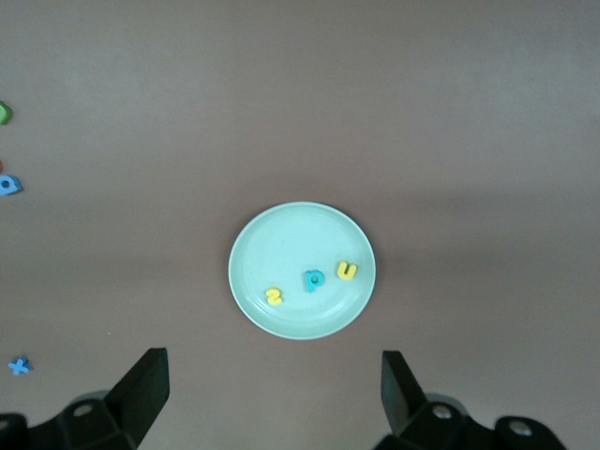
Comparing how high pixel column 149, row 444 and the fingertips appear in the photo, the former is lower.
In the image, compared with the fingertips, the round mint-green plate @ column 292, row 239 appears higher.
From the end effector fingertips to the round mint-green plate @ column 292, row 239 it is 34 centimetres.
